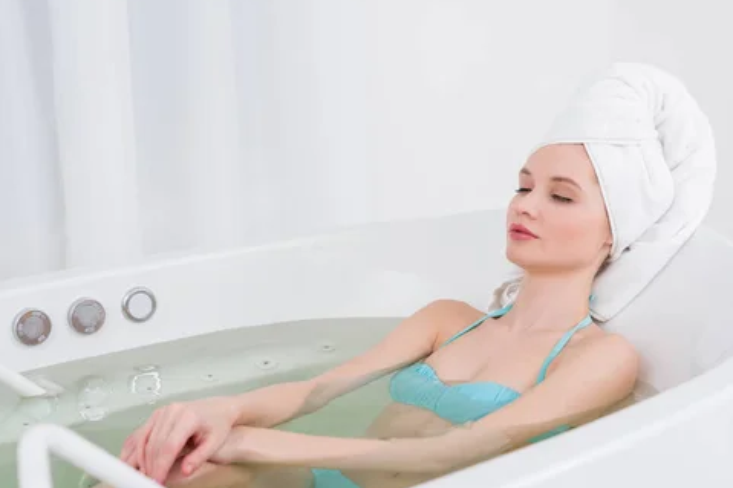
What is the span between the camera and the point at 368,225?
1.99 meters

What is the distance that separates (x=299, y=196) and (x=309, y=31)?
38 centimetres

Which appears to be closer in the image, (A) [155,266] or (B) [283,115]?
(A) [155,266]

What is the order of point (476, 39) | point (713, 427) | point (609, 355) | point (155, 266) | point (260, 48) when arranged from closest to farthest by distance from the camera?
point (713, 427) < point (609, 355) < point (155, 266) < point (260, 48) < point (476, 39)

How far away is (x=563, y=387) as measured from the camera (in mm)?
1334

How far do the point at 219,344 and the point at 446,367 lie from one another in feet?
1.56

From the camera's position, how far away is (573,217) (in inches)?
58.5

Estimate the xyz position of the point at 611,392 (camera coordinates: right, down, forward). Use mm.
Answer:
(313, 190, 1398)

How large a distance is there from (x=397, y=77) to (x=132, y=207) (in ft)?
2.68

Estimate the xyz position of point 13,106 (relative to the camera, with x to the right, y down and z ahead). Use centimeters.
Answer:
(-68, -27, 210)

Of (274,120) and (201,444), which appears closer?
(201,444)

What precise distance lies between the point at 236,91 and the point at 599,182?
1.10 meters

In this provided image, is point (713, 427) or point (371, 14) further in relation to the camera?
point (371, 14)

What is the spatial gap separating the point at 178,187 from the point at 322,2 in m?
0.54

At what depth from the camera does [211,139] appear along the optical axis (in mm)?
2334

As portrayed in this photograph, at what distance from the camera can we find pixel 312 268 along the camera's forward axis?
1.94 metres

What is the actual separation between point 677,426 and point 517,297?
497 millimetres

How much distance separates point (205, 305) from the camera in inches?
72.6

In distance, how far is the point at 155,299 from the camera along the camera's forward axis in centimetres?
179

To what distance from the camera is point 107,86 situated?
2.13 metres

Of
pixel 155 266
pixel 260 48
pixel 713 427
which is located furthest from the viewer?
pixel 260 48

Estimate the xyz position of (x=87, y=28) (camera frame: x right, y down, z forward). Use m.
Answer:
(-0.54, -0.42, 2.09)

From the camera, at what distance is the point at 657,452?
1098mm
